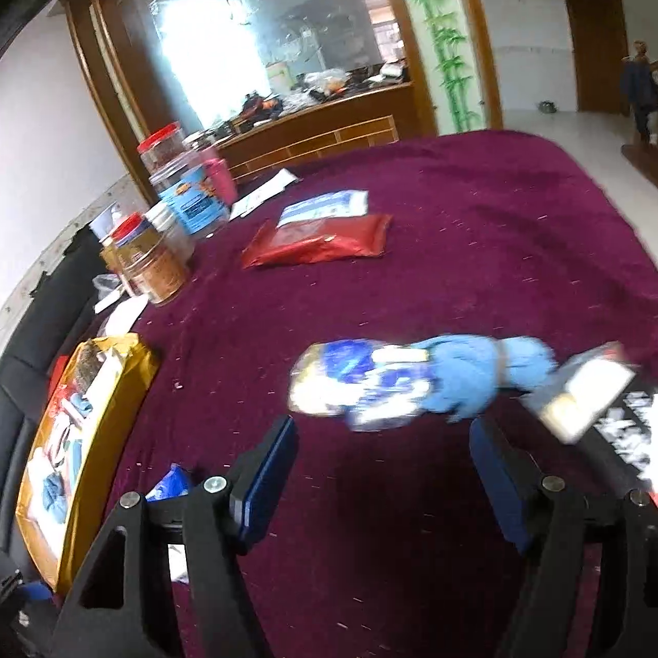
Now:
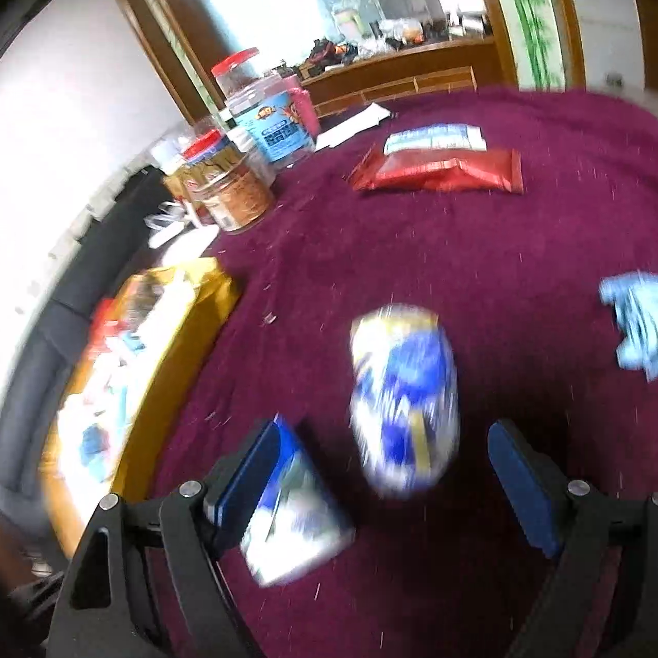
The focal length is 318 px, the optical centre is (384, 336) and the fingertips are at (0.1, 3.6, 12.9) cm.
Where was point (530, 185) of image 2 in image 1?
[393, 247]
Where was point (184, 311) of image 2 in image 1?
[116, 380]
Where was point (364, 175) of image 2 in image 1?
[254, 252]
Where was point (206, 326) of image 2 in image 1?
[133, 393]
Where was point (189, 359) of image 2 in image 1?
[122, 420]
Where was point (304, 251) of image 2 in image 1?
[204, 327]
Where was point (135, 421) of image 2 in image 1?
[84, 469]
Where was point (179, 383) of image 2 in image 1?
[115, 440]
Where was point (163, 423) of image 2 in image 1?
[104, 474]
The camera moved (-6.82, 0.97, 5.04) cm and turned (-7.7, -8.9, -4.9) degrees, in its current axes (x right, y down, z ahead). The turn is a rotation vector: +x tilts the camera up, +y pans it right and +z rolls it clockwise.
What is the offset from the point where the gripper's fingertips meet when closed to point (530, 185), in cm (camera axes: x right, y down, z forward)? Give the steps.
Match in image 1: (393, 247)
Lens distortion: too large to triangulate
Depth by eye ~ 24.3 cm
Right of the camera ~ 13.3 cm
Down from the camera ~ -13.7 cm
From the fingertips = (right, down, depth) - fingertips = (13.3, -13.7, 24.3) - (0.1, 3.6, 12.9) = (13.2, -17.3, 11.4) cm
If I closed now, would that point be between the fingertips? no
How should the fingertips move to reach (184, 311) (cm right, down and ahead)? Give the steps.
Match in image 1: (116, 380)
Lens distortion: too large to triangulate
Depth by eye ~ 22.2 cm
Right of the camera ~ -16.3 cm
Down from the camera ~ -2.0 cm
From the fingertips = (right, down, depth) - fingertips = (-16.3, -2.0, 22.2) - (0.1, 3.6, 12.9) = (-16.4, -5.6, 9.3) cm
If I closed now, would that point be between the fingertips? no
